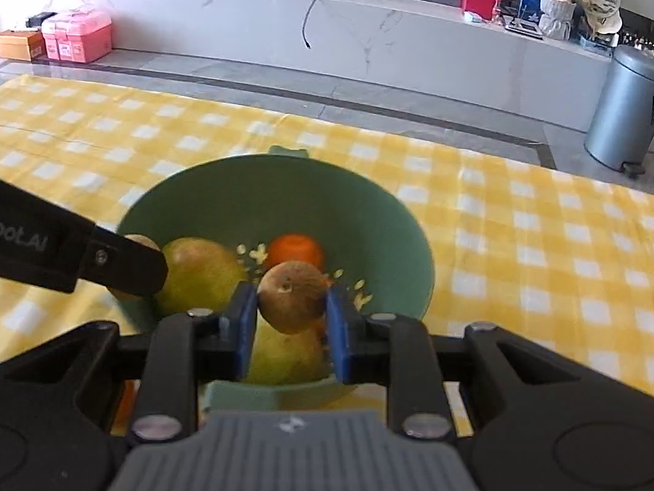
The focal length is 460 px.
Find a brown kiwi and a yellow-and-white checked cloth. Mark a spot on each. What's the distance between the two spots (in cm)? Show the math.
Brown kiwi: at (291, 288), depth ≈ 13.8 cm
Yellow-and-white checked cloth: at (645, 288), depth ≈ 34.6 cm
Gap in the image plane ≈ 35.4 cm
Depth gap = 34.6 - 13.8 = 20.8 cm
Total distance = sqrt(gap in the image plane^2 + depth gap^2) = sqrt(35.4^2 + 20.8^2) = 41.1 cm
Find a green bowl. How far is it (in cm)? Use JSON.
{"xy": [250, 200], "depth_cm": 35.5}
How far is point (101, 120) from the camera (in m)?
0.551
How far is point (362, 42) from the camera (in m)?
1.628
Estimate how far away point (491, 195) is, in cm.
46.1
